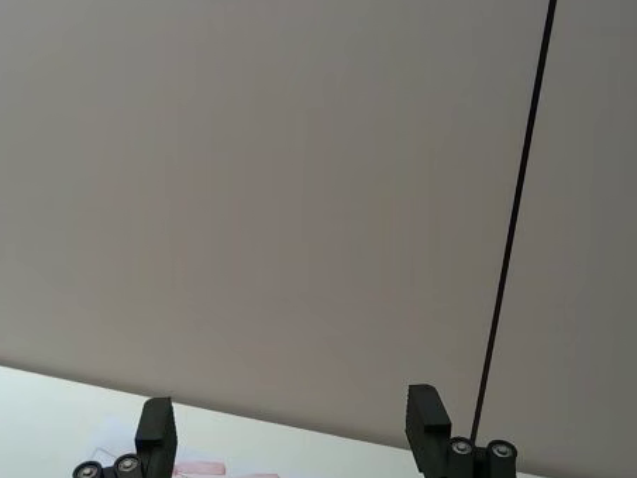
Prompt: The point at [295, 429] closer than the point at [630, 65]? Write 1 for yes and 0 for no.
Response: 0

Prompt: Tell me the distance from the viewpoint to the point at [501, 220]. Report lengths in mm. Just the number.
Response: 422

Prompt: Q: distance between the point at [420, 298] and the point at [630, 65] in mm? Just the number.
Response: 214

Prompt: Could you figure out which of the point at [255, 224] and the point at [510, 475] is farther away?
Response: point at [255, 224]

